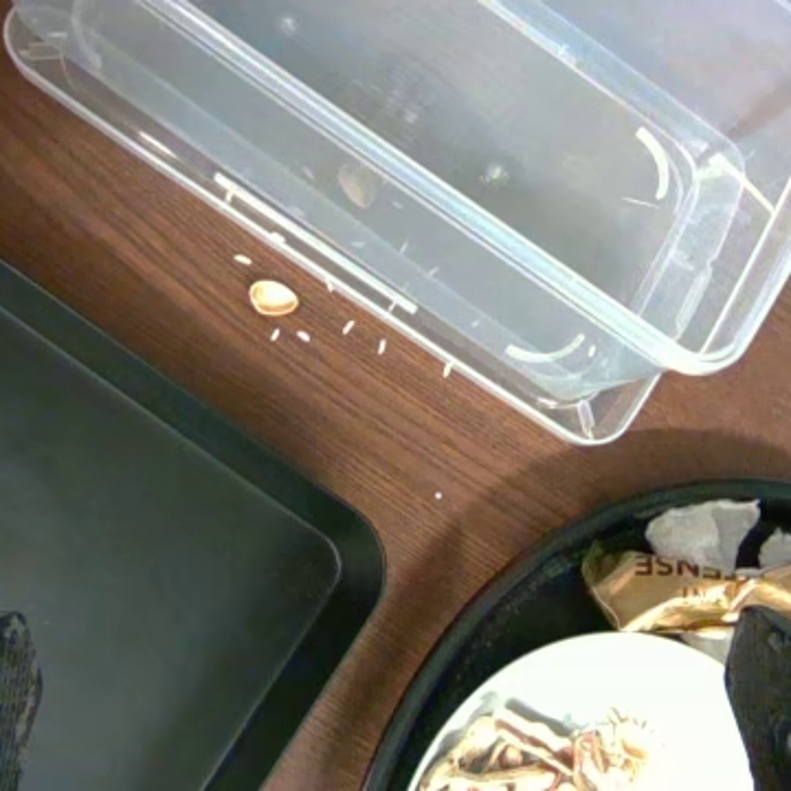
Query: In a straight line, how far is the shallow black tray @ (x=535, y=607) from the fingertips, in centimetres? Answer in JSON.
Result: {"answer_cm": 22.0}
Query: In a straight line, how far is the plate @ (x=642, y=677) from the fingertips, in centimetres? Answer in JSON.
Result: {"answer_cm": 23.0}
